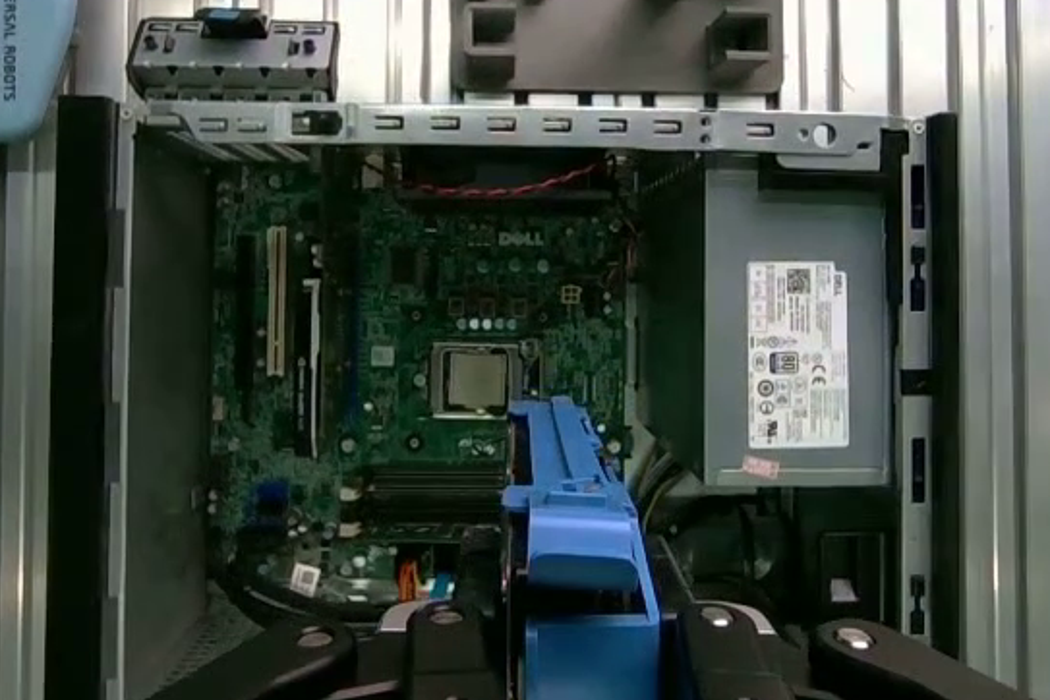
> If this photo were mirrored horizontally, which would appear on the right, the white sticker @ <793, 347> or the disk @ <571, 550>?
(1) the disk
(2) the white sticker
(1)
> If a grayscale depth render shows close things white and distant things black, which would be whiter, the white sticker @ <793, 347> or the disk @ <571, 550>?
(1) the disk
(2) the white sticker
(1)
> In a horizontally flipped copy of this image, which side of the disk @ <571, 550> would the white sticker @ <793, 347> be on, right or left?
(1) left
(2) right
(1)
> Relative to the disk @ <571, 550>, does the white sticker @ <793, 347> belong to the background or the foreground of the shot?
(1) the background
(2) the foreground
(1)
